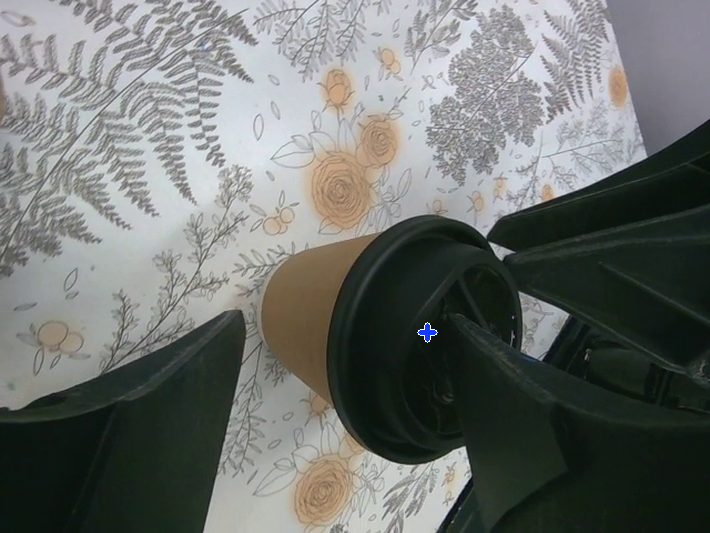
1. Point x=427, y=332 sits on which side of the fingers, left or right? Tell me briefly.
Should be right.
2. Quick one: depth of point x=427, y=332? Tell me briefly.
Depth: 13.7 cm.
